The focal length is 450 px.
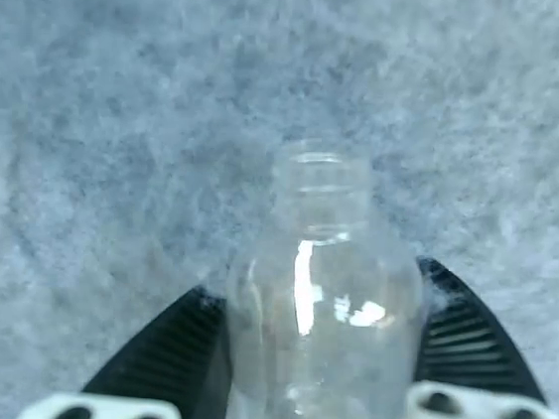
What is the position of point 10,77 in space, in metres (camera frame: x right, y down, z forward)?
(-0.061, -0.030, 0.101)

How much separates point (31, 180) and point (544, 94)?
118 millimetres

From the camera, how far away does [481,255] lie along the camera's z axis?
109mm

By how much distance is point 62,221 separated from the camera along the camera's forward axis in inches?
4.59

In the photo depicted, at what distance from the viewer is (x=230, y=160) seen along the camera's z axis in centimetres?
10.4

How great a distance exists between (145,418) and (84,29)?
7.8 cm

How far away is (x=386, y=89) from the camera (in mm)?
93

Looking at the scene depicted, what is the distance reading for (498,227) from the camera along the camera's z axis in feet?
0.344

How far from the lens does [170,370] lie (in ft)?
0.299

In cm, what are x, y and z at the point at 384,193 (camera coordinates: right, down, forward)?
(2.4, -0.4, 10.2)

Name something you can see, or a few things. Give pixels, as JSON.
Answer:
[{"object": "clear bottle", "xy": [324, 298]}]

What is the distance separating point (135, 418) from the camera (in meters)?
0.075

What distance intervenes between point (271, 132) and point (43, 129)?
5.4 centimetres

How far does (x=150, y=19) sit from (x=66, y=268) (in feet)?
0.234

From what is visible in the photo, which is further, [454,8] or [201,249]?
[201,249]

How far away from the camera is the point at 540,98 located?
9.1cm
